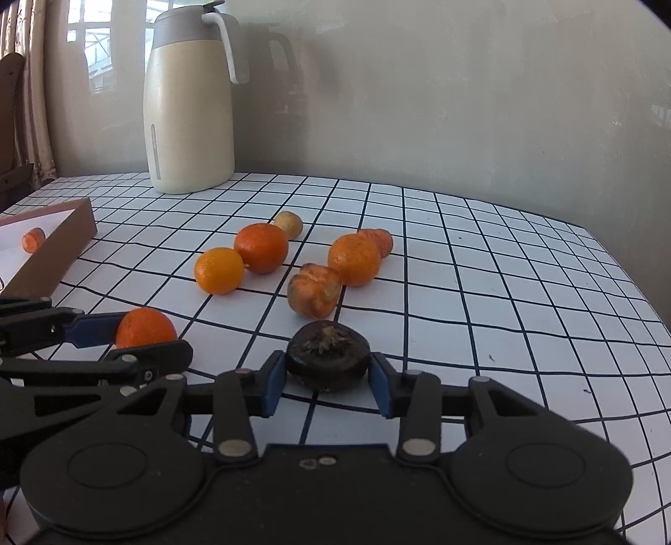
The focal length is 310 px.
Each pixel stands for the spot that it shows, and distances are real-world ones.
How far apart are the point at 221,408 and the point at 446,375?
0.457 feet

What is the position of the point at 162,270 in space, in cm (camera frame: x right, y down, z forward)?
(-14.2, -1.3, 24.4)

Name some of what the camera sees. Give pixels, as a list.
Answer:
- small yellowish fruit (289,224)

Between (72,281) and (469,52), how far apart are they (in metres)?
0.559

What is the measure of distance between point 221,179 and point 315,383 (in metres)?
0.363

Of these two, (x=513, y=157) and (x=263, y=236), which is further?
(x=513, y=157)

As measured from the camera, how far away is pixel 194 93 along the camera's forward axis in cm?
31.6

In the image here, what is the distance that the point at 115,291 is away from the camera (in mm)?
218

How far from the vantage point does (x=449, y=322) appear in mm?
206

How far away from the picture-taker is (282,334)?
0.193 metres

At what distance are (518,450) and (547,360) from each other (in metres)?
0.169

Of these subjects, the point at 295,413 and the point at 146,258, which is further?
the point at 146,258

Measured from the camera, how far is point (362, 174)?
1.519 ft

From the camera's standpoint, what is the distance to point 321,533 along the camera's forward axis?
36 mm

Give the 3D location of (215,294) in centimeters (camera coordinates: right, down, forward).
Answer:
(-8.3, 0.7, 22.1)

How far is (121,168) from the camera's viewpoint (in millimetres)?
534

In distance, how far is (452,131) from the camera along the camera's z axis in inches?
15.52

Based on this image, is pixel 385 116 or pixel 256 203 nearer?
pixel 256 203
